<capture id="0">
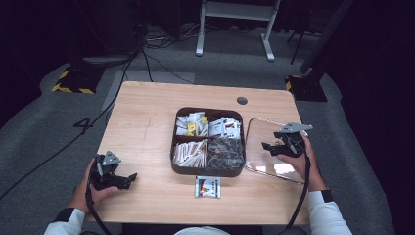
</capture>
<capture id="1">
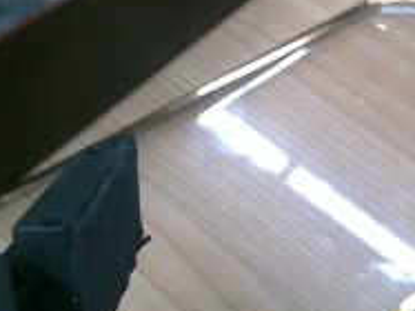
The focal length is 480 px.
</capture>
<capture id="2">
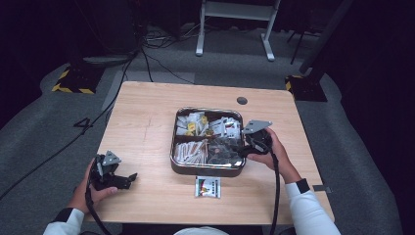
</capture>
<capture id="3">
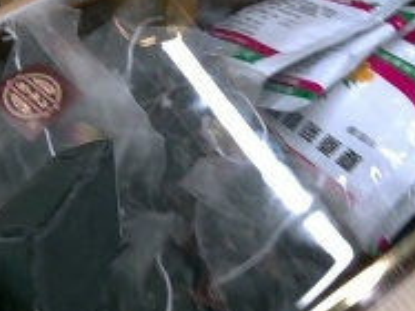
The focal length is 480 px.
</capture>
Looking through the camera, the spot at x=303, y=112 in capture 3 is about 17.5 cm away.
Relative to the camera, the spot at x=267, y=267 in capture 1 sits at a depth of 16.7 cm.
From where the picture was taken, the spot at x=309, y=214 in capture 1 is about 17.6 cm away.
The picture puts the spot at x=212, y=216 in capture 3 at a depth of 13.5 cm.
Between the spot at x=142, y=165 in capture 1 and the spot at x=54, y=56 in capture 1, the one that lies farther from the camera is the spot at x=142, y=165 in capture 1.
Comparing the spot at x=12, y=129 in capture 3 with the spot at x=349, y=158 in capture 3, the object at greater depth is the spot at x=349, y=158 in capture 3.
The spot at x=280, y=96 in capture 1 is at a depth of 20.0 cm.
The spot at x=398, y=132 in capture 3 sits 16.0 cm from the camera.
